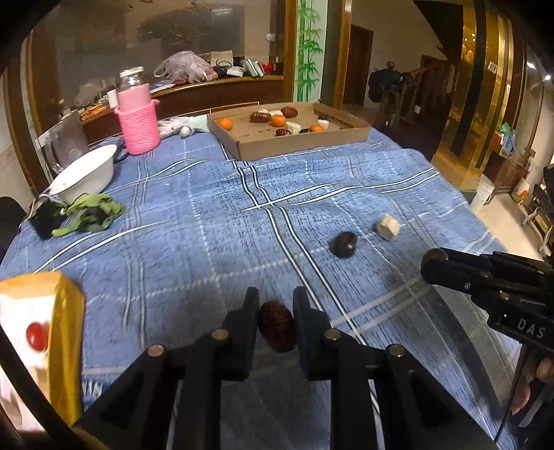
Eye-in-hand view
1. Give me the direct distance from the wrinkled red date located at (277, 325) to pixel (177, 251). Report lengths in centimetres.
Roughly 12.4 cm.
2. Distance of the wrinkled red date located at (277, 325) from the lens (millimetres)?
Roughly 104 mm.
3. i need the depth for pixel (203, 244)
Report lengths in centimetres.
Roughly 18.9 cm.
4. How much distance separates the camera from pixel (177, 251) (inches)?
Roughly 7.2 in.
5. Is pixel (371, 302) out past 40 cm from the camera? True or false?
False.
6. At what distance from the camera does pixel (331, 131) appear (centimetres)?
Roughly 33.5 cm.
